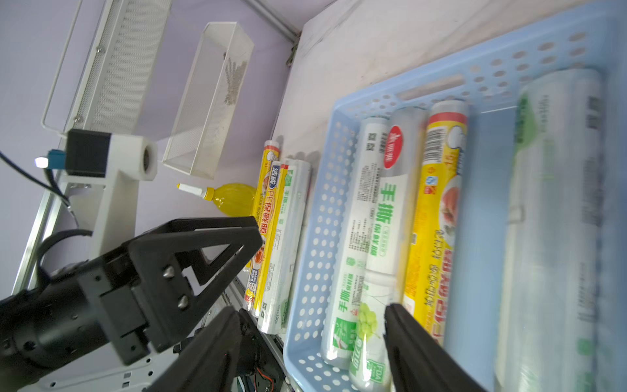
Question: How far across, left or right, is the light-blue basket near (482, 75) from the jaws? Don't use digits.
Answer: sixteen centimetres to the right

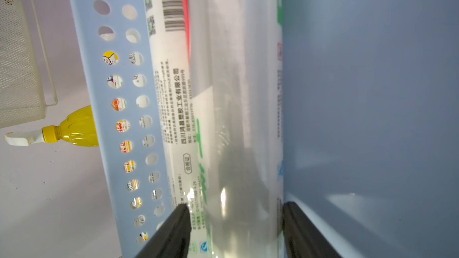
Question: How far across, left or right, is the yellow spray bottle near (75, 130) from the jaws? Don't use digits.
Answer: thirty-one centimetres to the left

